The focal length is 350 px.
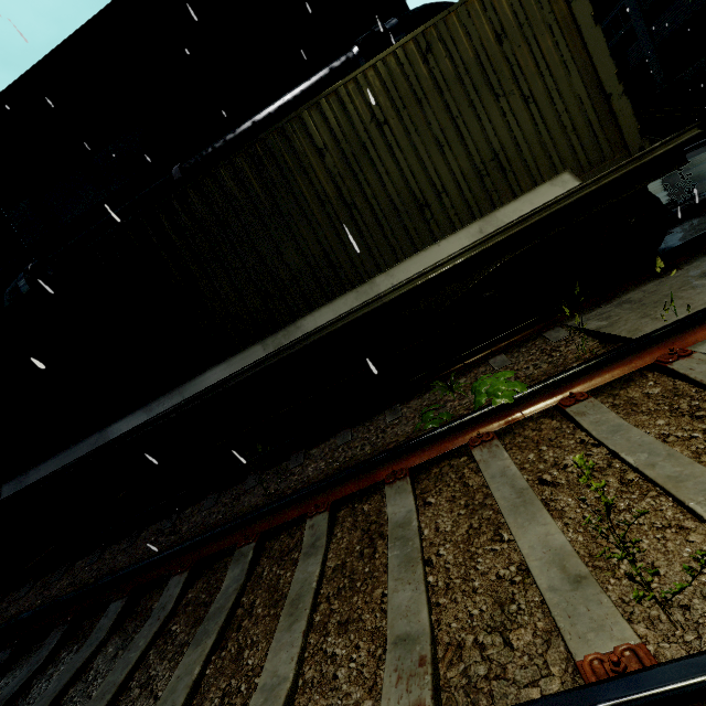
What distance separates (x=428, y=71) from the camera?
14.6ft

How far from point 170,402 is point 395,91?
5.37 m

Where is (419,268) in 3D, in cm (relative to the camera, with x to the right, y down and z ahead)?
(89, -112, 470)

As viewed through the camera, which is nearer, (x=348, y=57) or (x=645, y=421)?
(x=645, y=421)

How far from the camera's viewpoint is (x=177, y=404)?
5371mm

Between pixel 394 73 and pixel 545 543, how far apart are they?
529 cm

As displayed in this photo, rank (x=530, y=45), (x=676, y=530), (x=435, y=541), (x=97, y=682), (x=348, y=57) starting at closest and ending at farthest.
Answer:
(x=676, y=530) → (x=435, y=541) → (x=97, y=682) → (x=530, y=45) → (x=348, y=57)

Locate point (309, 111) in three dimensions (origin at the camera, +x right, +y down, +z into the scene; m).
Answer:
(-0.57, -3.18, 4.66)

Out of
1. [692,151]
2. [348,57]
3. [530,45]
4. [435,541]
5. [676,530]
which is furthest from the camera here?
[692,151]

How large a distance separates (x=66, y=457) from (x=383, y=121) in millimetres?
7047

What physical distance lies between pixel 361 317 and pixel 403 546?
3.11m

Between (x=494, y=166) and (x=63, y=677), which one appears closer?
(x=63, y=677)

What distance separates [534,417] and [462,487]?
91 cm

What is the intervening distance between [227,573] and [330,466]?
1748mm

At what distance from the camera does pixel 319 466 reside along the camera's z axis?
15.3ft

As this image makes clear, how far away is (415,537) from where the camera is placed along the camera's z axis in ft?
7.59

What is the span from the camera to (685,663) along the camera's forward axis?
0.96 metres

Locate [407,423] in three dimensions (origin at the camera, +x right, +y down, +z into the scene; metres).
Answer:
(0.69, 0.89, 4.48)

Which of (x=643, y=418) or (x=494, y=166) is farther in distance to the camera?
(x=494, y=166)

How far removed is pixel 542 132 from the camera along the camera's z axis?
443cm

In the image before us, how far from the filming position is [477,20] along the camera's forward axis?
14.1 ft

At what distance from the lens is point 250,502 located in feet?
15.6

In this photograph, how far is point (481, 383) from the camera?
114 inches
